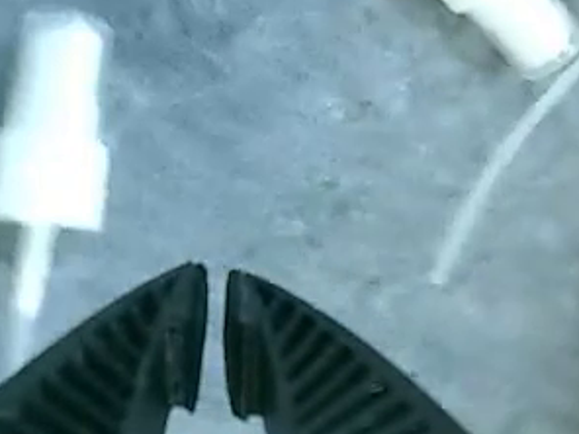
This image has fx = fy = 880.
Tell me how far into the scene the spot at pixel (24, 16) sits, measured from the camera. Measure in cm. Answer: About 17.9 centimetres
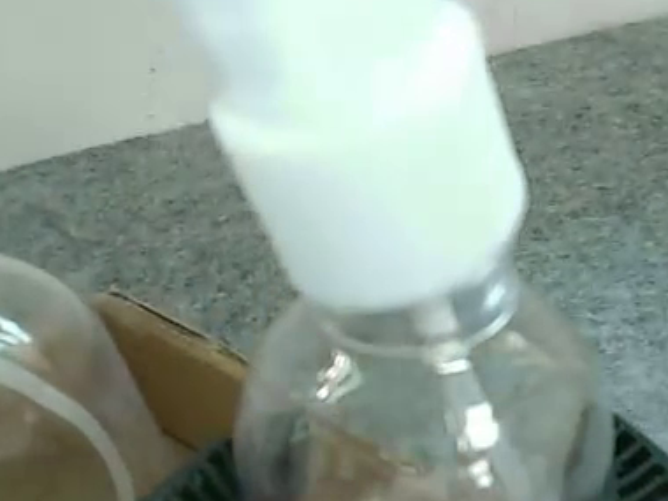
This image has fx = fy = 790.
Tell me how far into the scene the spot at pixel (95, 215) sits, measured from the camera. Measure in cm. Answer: About 26.1 centimetres
